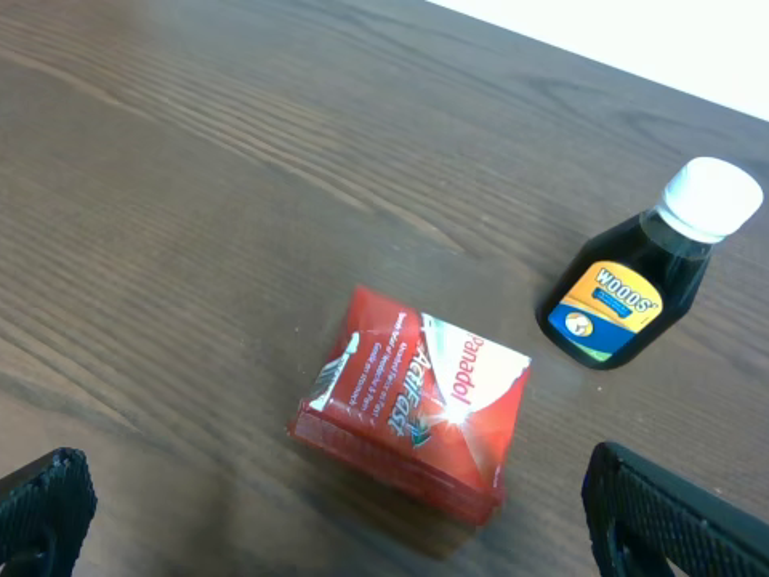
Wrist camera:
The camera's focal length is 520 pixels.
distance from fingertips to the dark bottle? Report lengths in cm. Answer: 19.6
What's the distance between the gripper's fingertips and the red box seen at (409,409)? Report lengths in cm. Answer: 11.4
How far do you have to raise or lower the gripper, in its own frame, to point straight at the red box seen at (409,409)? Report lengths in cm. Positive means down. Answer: 5.9
